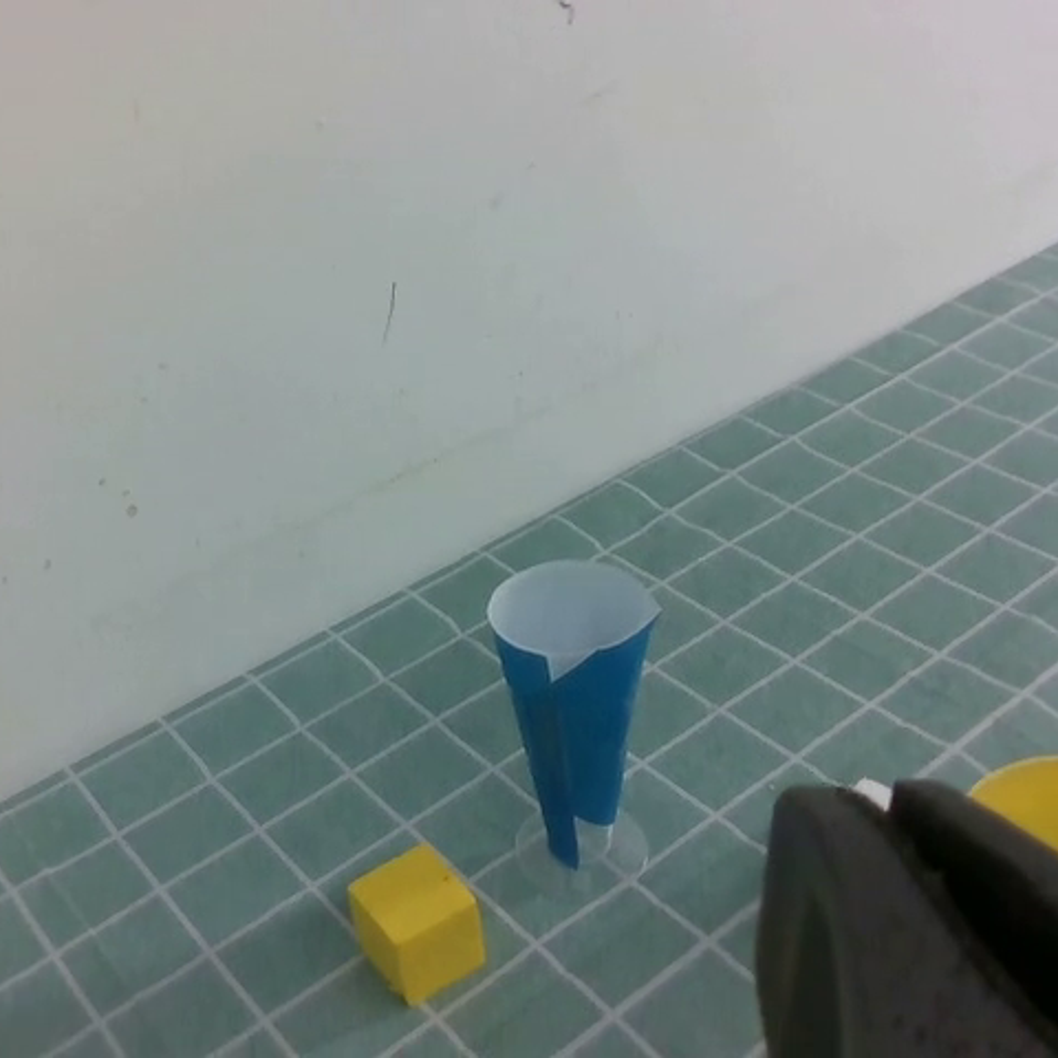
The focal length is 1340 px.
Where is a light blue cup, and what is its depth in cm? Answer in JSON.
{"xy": [571, 622], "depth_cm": 49.3}
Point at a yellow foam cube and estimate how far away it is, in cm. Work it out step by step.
Pixel: (411, 909)
Opposite edges: (384, 865), (452, 981)
Apparent size = √((452 - 384)² + (981 - 865)²) = 134 px
Actual size ≈ 5.0 cm
Depth = focal length × actual size / apparent size = 1340 × 5.0 / 134 = 50.0 cm
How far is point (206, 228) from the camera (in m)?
0.570
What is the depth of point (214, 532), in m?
0.643
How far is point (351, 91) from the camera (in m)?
0.585
